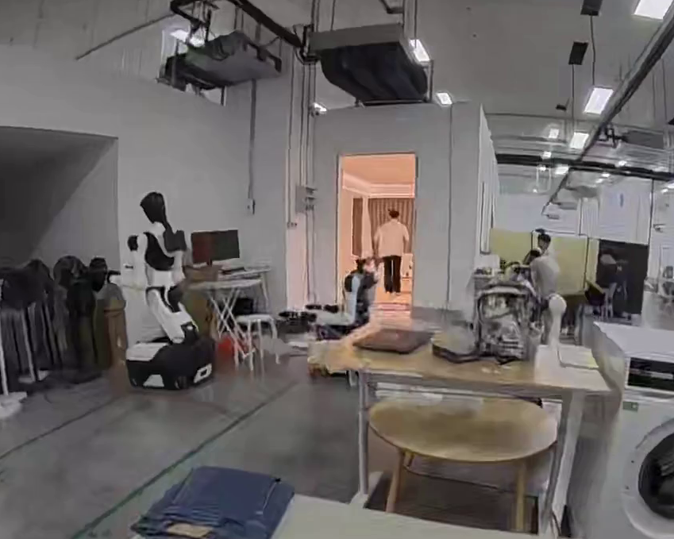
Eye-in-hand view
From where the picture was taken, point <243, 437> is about 2.64 m away.
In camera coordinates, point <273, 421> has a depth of 2.86 m.
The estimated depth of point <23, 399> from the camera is 3.30 m.
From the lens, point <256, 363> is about 4.22 m away.
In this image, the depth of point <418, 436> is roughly 1.53 m.
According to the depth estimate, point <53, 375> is 3.81 m from the camera.
